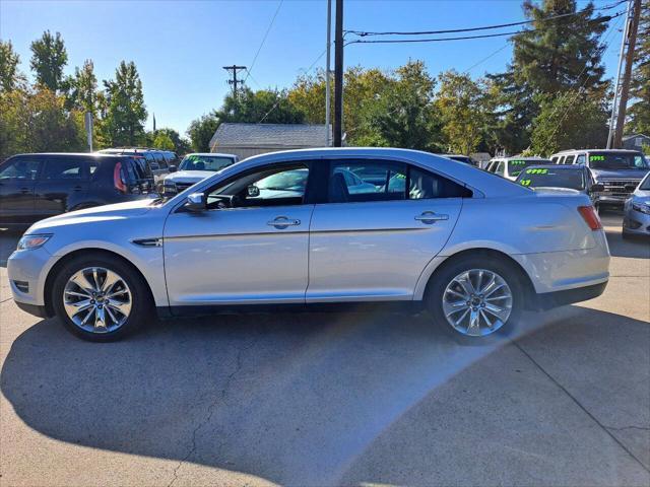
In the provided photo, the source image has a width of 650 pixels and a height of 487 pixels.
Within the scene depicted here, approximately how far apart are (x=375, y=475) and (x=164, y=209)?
2.79 metres

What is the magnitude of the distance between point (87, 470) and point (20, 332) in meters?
2.61

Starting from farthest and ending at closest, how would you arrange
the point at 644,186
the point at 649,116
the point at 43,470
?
the point at 649,116, the point at 644,186, the point at 43,470

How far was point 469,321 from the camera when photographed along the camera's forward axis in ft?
14.0

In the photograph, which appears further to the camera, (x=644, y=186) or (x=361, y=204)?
(x=644, y=186)

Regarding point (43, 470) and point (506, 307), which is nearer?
point (43, 470)

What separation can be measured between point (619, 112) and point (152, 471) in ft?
76.4

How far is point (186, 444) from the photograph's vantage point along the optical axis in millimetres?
2887

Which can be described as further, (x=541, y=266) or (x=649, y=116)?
(x=649, y=116)

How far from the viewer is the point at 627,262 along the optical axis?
7.98 metres

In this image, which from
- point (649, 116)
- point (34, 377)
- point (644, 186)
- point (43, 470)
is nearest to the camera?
point (43, 470)

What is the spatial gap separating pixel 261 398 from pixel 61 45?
55.3 metres

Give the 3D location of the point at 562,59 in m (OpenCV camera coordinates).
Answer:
(21.61, -16.79, 44.34)

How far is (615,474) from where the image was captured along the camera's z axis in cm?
259

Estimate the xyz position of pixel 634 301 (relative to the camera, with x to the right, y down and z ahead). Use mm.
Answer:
(3591, 678, 5652)

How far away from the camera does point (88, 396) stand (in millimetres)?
3441

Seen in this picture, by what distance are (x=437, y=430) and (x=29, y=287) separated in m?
3.62

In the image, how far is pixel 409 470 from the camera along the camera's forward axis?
2.63m

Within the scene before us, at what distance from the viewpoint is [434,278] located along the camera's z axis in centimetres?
420

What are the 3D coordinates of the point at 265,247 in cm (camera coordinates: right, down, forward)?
(-50, 3, 409)

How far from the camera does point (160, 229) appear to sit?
4129mm

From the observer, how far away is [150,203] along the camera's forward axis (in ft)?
14.9

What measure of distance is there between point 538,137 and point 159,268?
34.3 m
